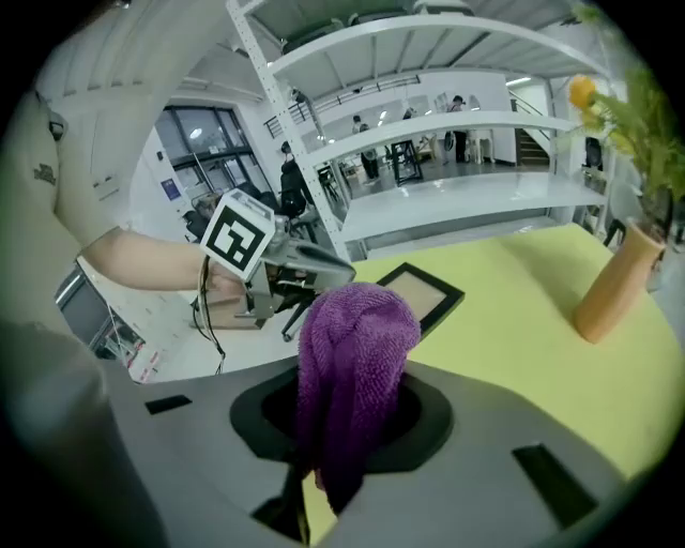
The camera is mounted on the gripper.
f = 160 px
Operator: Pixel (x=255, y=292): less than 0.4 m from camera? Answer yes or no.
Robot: yes
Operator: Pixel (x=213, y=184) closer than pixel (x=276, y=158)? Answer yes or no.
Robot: yes
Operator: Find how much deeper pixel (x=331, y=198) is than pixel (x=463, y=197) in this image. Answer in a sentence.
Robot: The depth offset of pixel (x=331, y=198) relative to pixel (x=463, y=197) is 2.84 m.
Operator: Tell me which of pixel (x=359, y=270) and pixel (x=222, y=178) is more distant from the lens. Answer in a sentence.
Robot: Of pixel (x=359, y=270) and pixel (x=222, y=178), the more remote from the camera is pixel (x=222, y=178).
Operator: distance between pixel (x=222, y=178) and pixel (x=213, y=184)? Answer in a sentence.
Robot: The actual distance between pixel (x=222, y=178) and pixel (x=213, y=184) is close to 0.46 m.
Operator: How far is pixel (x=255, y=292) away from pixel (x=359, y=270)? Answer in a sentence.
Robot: The distance of pixel (x=255, y=292) from pixel (x=359, y=270) is about 0.20 m.
